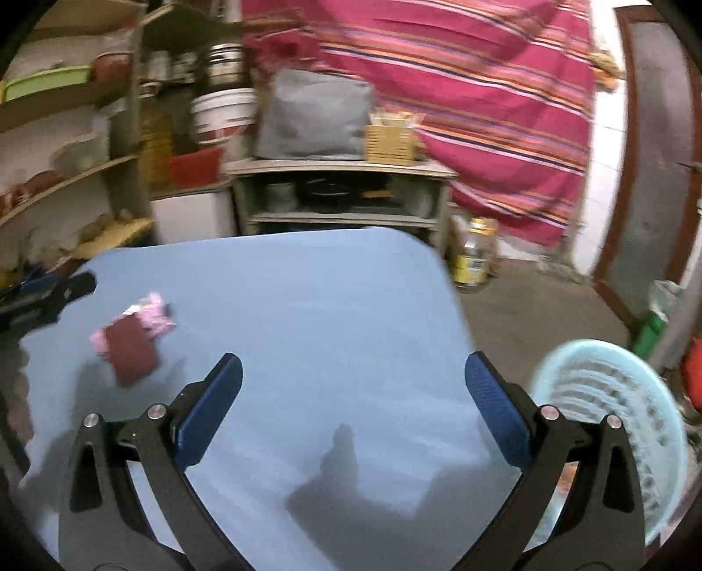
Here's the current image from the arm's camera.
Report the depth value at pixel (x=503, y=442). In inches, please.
2.6

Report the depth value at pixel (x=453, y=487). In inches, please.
5.2

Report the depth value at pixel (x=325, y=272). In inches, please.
14.1

